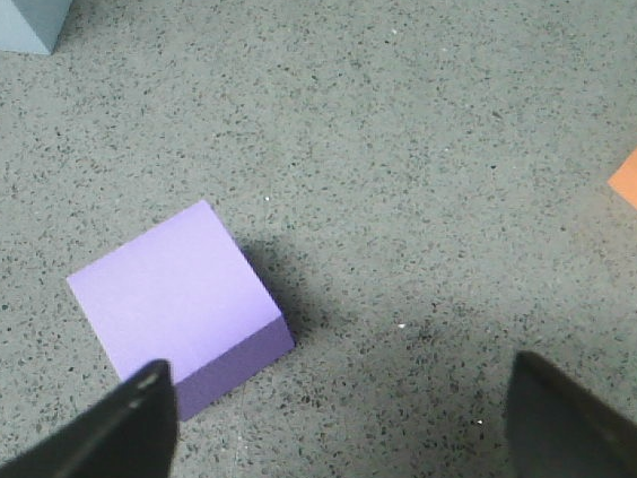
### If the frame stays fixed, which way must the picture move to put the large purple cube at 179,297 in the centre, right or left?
Right.

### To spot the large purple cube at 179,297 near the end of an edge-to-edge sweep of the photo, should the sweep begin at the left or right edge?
Right.

